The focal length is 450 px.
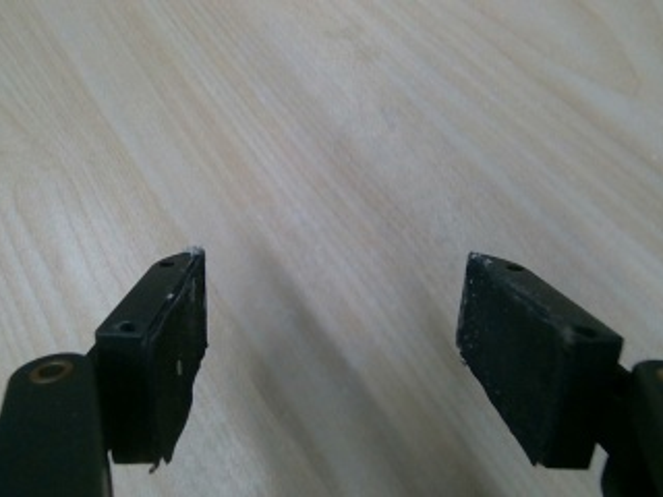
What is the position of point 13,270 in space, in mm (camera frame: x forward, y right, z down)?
(130, -98, 7)

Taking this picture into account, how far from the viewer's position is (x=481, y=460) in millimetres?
113

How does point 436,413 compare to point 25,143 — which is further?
point 25,143

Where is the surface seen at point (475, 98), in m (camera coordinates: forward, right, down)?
(0.137, 0.042, -0.044)

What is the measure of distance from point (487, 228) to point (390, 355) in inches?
1.71

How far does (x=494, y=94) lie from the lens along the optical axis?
0.451ft

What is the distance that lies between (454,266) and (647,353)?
49mm

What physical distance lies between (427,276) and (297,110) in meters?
0.06

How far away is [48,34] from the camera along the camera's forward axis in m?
0.15

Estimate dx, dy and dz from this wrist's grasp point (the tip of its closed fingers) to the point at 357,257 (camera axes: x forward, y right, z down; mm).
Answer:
(14, 9, -4)

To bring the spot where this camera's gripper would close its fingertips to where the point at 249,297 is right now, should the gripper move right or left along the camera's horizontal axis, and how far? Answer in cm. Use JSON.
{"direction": "left", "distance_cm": 2.1}

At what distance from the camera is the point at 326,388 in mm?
119

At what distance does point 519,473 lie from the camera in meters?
0.11

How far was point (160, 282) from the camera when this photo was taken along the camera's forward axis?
8.0 cm

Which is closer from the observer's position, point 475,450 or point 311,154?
point 475,450

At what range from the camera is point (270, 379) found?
0.12 m

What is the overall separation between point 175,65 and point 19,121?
2.24 inches

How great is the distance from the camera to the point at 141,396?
0.07 m

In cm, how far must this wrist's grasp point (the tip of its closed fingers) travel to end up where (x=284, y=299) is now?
1.8

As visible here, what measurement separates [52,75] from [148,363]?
5.26 inches

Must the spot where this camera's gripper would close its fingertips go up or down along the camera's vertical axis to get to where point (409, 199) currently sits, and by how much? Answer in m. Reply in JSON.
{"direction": "up", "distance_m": 0.020}

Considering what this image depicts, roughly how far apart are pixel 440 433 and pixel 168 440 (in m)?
0.07

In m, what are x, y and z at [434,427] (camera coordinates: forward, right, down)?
(0.115, 0.025, 0.045)

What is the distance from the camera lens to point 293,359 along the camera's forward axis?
120mm
